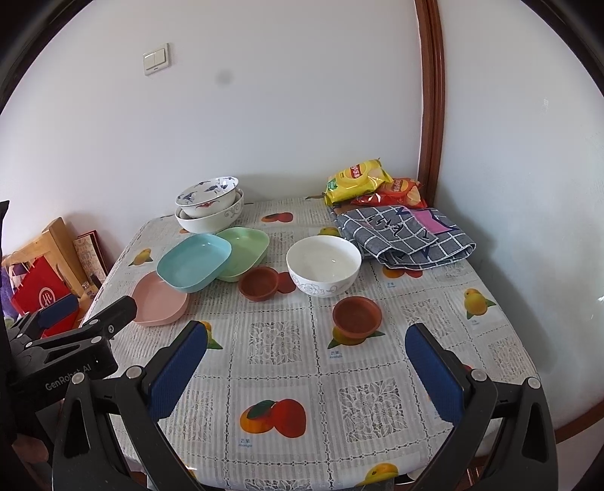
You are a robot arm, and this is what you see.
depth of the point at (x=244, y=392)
26.6 centimetres.

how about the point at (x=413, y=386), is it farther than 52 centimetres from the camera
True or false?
False.

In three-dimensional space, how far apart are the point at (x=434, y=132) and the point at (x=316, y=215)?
47.4 centimetres.

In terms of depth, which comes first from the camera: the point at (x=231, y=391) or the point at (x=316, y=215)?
The point at (x=231, y=391).

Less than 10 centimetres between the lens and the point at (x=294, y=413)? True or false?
False.

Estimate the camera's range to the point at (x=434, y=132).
57.7 centimetres.

